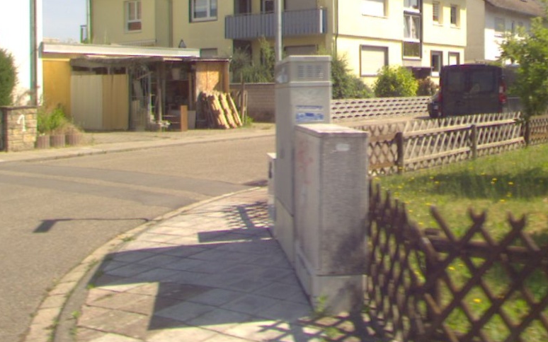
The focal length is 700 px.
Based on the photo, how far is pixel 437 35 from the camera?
3761cm

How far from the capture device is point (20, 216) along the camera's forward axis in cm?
843

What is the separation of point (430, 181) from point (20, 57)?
746 inches

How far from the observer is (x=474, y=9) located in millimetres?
47333

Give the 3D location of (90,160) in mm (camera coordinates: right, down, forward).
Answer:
(-3651, -229, 14683)

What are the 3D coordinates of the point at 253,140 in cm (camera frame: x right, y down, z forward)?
(-53, -84, 1953)

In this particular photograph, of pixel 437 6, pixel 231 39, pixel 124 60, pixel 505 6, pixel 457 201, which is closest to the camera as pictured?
pixel 457 201

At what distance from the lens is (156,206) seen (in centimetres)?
893

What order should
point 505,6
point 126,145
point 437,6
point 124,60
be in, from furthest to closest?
point 505,6 → point 437,6 → point 124,60 → point 126,145

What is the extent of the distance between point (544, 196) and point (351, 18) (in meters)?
24.6

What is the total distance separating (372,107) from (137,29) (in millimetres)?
16158

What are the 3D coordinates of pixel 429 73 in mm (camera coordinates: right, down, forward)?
(8343, -4991, 36305)

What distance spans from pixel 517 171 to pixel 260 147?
8.27m

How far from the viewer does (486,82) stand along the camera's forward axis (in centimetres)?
1884

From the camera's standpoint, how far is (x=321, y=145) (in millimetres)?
4285

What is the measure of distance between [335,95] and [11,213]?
16.2 ft

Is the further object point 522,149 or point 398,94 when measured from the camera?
point 398,94

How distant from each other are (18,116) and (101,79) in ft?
25.8

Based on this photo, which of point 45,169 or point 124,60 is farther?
point 124,60

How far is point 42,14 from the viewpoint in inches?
970

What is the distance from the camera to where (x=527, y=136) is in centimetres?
1421

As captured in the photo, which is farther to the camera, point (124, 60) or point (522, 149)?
point (124, 60)

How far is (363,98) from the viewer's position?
2833cm
